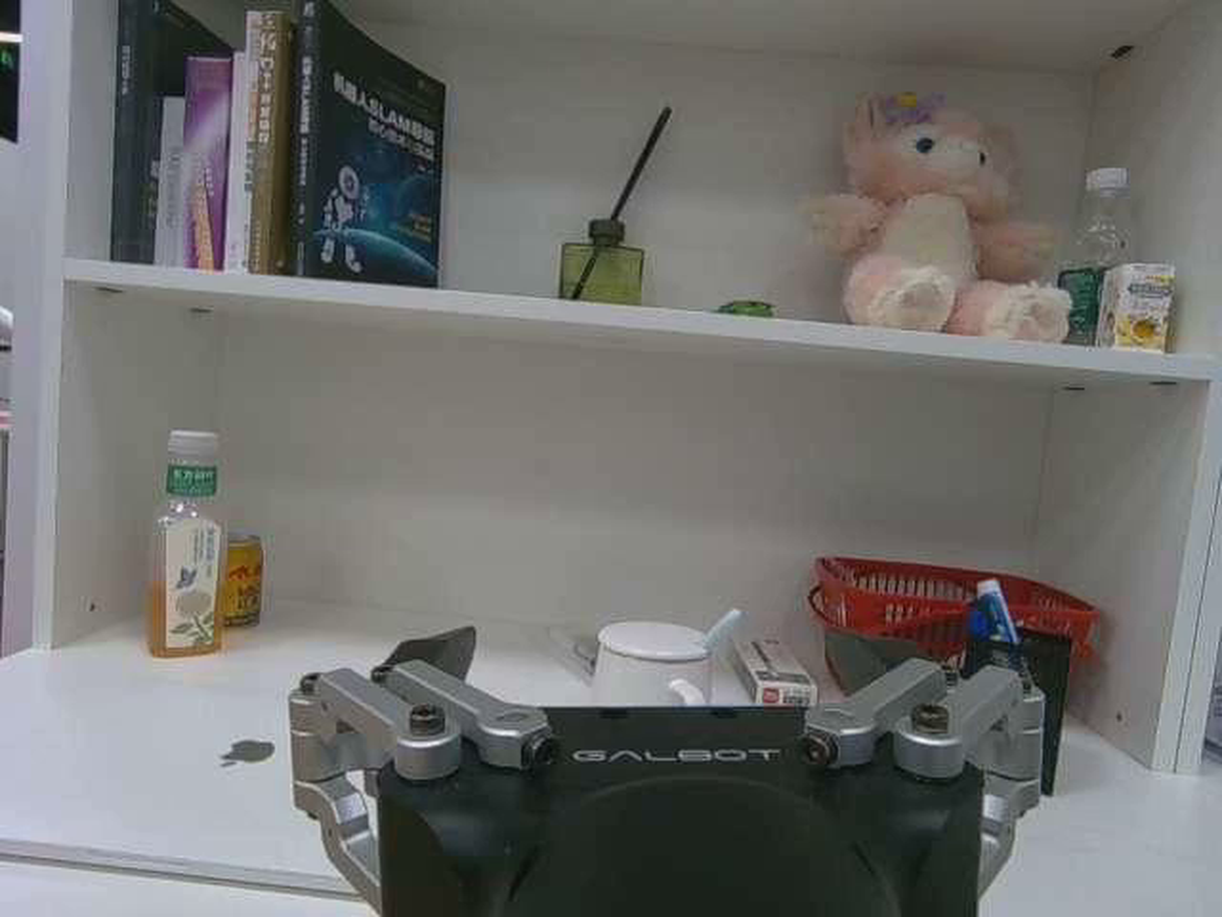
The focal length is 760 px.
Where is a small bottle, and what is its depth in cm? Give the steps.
Position in the image: (188, 533)
Endpoints: (181, 655), (194, 432)
Apparent size = sqrt((194 - 181)^2 + (655 - 432)^2) = 223 px
Actual size: about 19.8 cm
Distance from the camera = focal length * actual size / apparent size = 760 * 19.8 / 223 = 67.5 cm
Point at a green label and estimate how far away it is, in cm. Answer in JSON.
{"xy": [184, 478], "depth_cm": 66.1}
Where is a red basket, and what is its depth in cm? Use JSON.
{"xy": [863, 597], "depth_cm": 68.0}
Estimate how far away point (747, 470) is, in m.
0.85
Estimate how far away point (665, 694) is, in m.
0.51
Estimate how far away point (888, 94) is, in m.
0.81
